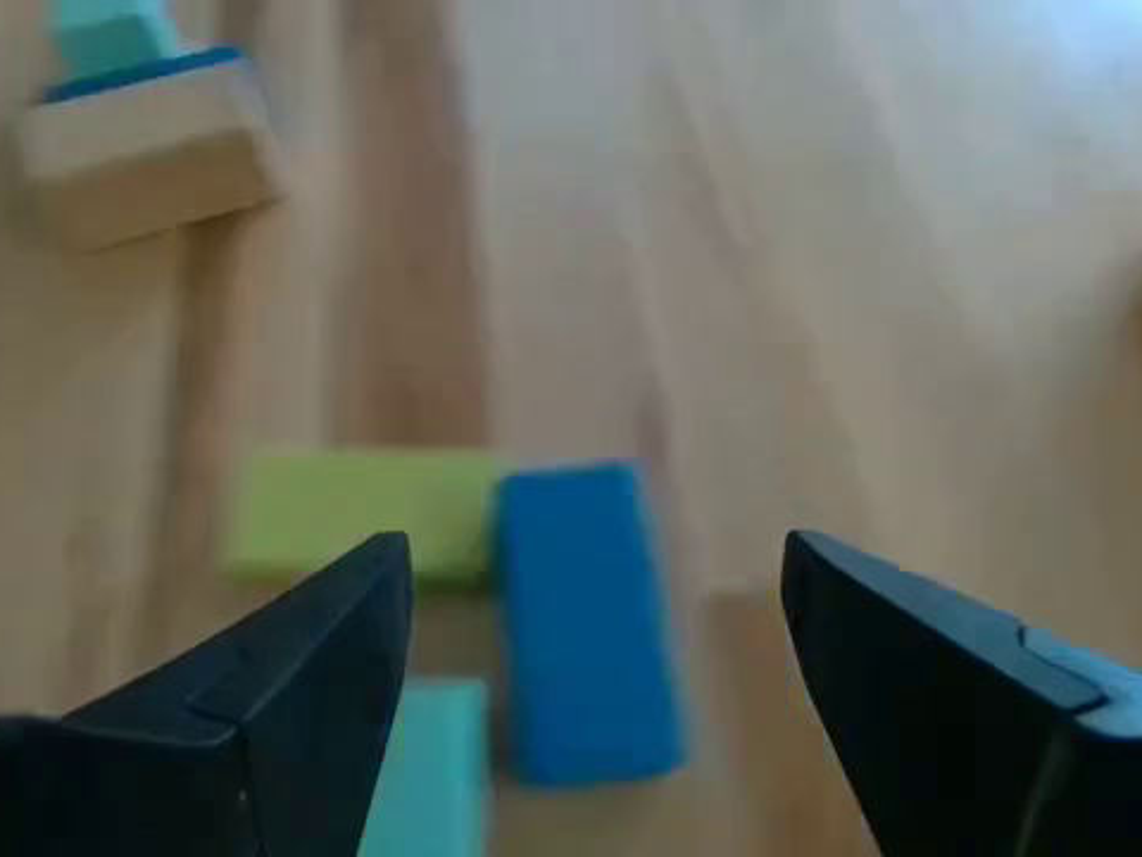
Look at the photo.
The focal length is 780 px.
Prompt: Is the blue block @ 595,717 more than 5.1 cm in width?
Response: No.

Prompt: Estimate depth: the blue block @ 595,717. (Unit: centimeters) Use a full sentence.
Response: The distance between the lens and the blue block @ 595,717 is 14.1 cm.

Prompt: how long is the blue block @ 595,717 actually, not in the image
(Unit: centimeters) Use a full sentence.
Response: The longest side of the blue block @ 595,717 is approximately 6.0 cm.

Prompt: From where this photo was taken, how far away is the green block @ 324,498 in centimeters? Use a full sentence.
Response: The distance between the lens and the green block @ 324,498 is 17.7 cm.

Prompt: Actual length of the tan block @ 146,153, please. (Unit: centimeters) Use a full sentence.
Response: The actual length of the tan block @ 146,153 is close to 6.2 cm.

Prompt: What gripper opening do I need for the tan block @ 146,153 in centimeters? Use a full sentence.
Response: Edge to edge, the tan block @ 146,153 spans 3.9 cm.

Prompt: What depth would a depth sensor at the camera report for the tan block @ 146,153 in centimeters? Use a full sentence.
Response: By my estimate, the tan block @ 146,153 is 20.8 cm from the camera.

